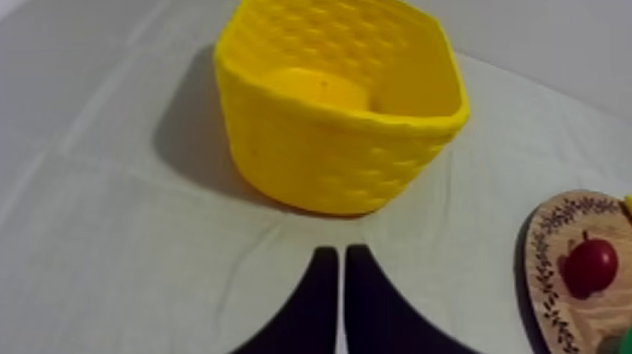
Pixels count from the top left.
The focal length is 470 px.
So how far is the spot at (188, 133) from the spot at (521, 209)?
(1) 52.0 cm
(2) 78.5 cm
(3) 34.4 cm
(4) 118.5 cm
(3) 34.4 cm
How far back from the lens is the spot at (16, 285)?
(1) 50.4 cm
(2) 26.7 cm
(2) 26.7 cm
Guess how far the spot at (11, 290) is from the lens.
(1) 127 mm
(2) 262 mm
(2) 262 mm
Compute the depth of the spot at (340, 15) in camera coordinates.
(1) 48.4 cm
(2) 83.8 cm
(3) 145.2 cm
(1) 48.4 cm
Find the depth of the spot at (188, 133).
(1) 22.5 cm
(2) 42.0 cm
(2) 42.0 cm
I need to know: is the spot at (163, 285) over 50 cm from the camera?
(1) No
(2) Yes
(1) No
